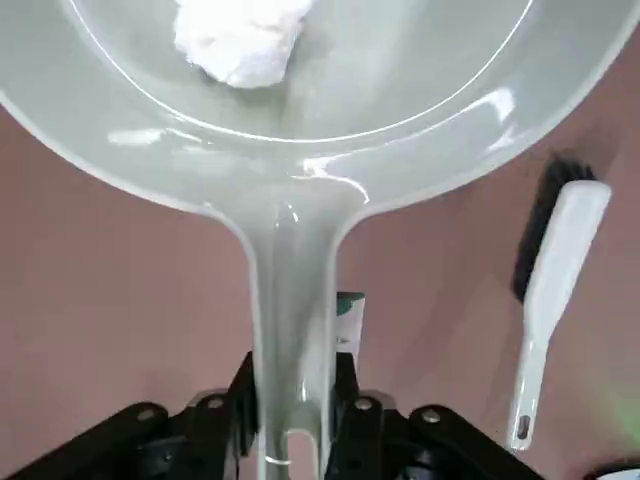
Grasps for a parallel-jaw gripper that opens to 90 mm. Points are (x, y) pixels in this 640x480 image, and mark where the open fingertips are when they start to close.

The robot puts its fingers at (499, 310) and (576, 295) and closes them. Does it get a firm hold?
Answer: Yes

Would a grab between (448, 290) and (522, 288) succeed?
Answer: No

